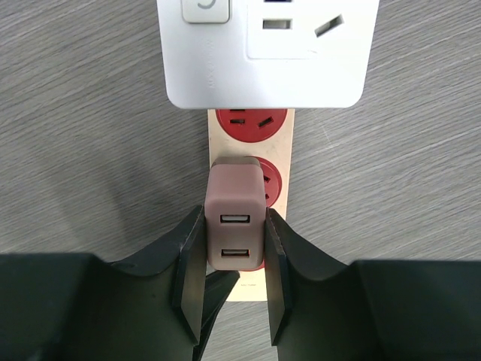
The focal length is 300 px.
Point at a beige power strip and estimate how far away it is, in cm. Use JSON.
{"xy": [274, 150], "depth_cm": 16.2}
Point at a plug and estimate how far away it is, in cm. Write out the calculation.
Pixel: (234, 204)
Endpoints: (205, 213), (264, 213)
Span in pixels = 264 - 205 = 59 px
Real span: about 2.5 cm
Distance from the camera = focal length * real span / span in pixels = 300 * 2.5 / 59 = 12.7 cm
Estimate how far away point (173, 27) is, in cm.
9.6
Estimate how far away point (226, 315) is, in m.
0.243
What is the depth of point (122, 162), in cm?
21.4
